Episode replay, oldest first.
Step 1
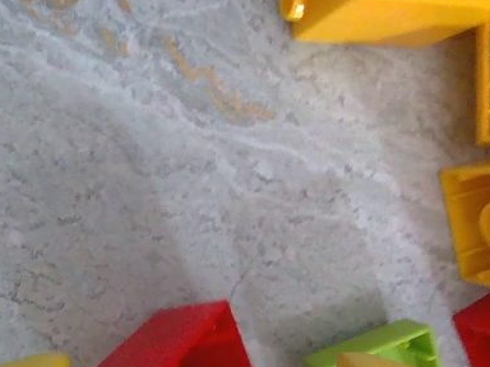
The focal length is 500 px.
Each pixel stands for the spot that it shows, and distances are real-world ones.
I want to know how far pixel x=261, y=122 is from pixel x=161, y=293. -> 4.9 cm
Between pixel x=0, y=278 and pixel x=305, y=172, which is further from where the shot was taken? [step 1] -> pixel x=305, y=172
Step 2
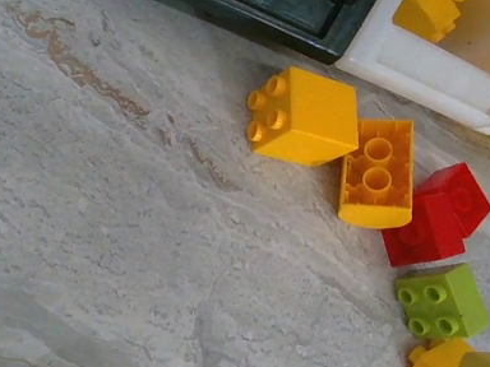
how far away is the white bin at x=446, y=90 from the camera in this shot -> 27.8 cm
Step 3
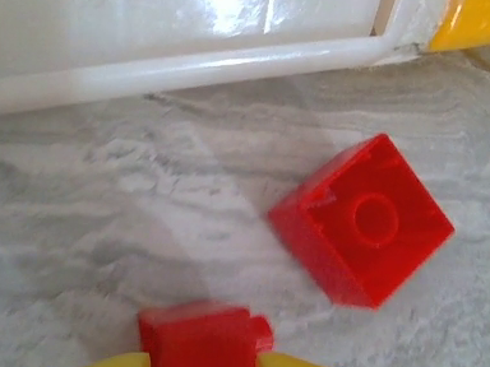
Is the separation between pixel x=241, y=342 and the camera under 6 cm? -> no
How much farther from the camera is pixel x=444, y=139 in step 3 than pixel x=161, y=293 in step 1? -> 4.8 cm
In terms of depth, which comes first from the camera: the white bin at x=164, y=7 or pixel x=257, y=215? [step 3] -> the white bin at x=164, y=7
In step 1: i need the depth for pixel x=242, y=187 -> 12.5 cm
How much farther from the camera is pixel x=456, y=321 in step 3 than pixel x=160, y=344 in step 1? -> 6.0 cm
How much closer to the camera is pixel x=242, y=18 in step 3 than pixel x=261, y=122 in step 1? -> 2.2 cm
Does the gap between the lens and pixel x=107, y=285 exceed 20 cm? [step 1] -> no
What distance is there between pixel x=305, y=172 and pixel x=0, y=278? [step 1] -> 7.8 cm
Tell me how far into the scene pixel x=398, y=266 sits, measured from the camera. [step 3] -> 12.6 cm
